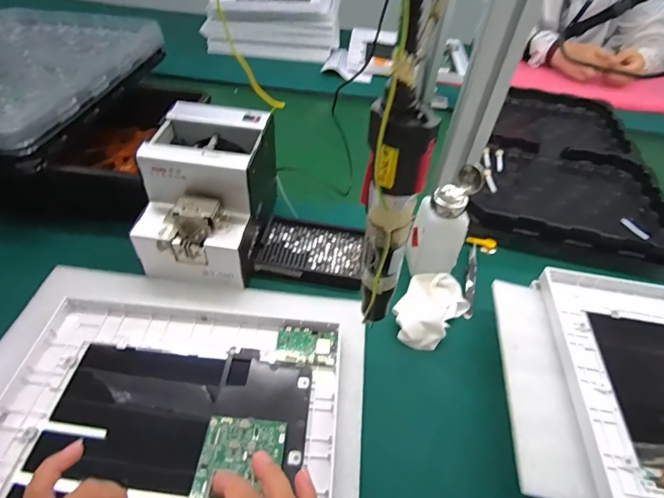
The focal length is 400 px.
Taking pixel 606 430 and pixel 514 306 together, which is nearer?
pixel 606 430

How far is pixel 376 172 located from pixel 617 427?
1.105ft

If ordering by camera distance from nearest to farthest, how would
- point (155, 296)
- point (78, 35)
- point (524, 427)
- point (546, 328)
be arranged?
point (524, 427) → point (546, 328) → point (155, 296) → point (78, 35)

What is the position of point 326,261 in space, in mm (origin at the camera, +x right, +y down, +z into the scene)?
(-8, 17, 528)

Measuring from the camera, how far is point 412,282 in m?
0.518

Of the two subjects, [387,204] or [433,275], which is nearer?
[387,204]

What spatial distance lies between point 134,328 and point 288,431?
8.38 inches

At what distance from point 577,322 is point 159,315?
1.546 feet

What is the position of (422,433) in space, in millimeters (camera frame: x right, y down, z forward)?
(90, 183, 401)

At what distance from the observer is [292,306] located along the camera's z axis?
0.484m

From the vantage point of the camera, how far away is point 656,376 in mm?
1165

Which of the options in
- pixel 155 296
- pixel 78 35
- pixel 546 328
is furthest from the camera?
pixel 78 35

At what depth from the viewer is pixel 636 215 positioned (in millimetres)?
624

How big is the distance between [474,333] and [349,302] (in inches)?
6.11

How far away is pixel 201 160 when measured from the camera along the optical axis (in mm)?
448

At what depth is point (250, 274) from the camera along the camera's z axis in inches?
20.00

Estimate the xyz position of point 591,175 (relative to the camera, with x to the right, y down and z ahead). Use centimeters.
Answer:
(45.5, -12.8, 70.7)

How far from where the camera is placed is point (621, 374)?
1.235 m

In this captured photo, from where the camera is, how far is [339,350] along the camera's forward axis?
42.5cm

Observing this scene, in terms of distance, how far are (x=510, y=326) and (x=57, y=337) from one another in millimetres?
496

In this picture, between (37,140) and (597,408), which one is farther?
(37,140)

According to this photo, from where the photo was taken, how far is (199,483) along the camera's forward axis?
336 millimetres

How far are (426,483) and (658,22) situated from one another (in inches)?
55.61
